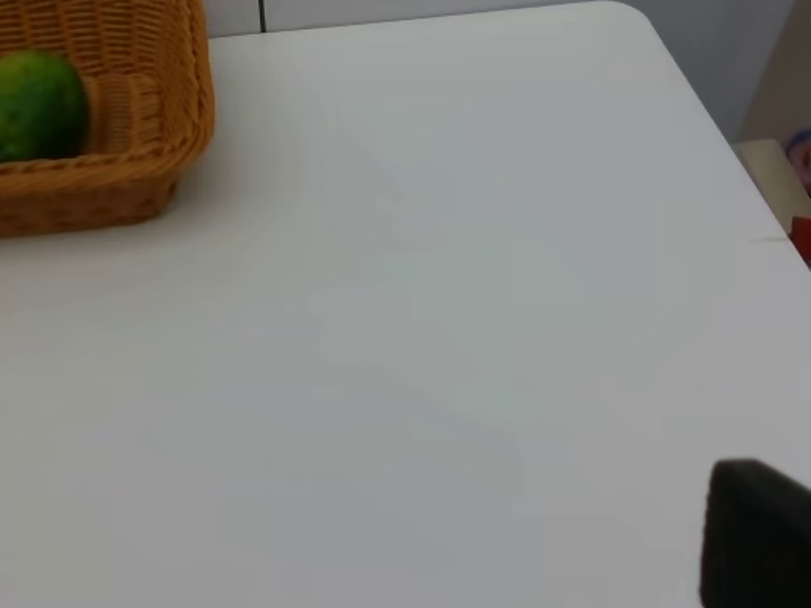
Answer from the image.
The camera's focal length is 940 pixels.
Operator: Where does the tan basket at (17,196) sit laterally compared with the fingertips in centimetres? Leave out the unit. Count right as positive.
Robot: -15.3
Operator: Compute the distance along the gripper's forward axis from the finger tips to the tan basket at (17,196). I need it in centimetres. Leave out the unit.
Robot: 36.1
